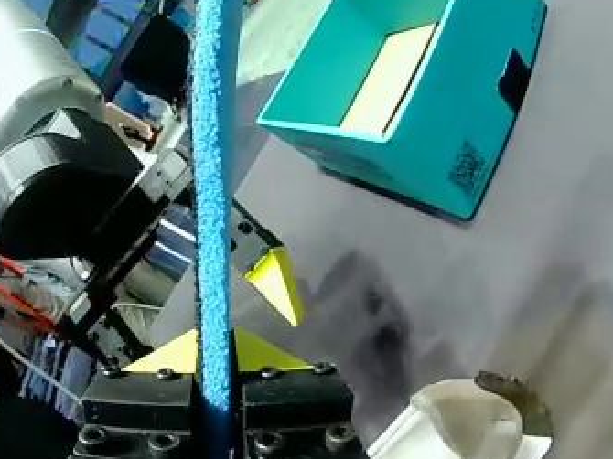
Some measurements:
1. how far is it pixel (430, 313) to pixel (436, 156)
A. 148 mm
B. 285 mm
A.
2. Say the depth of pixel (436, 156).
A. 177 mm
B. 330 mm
B.
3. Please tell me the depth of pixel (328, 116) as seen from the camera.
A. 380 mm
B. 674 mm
B.
